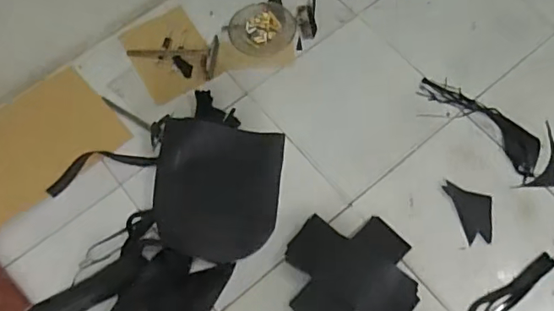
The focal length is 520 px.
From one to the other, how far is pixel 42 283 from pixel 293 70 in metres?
0.787

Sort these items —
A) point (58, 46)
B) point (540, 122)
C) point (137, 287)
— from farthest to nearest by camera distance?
point (58, 46), point (540, 122), point (137, 287)

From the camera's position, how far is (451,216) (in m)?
1.219

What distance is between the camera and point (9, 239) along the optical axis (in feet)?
3.889

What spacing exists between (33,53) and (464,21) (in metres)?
1.181

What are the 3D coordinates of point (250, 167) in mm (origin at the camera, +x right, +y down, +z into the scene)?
(-65, 30, 1268)

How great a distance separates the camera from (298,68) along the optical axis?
1359mm

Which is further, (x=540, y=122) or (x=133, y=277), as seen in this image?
(x=540, y=122)

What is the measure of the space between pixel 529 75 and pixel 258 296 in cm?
87.3

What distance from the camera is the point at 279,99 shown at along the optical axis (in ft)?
4.343

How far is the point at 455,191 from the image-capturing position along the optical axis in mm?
1240

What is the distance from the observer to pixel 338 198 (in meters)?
1.226

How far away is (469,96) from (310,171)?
456mm

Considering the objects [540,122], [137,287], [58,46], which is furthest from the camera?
[58,46]

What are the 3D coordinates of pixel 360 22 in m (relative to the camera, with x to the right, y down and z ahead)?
(0.225, -0.359, 1.395)

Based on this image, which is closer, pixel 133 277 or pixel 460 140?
pixel 133 277

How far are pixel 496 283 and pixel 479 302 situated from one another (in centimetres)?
6.0

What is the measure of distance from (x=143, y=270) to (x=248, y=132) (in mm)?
414

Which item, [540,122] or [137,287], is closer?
[137,287]

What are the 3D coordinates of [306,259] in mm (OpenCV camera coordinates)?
(68, 235, 1167)

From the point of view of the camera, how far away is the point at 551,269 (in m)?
1.169

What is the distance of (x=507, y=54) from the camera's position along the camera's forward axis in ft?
4.418

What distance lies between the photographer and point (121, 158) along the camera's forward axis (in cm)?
126.5
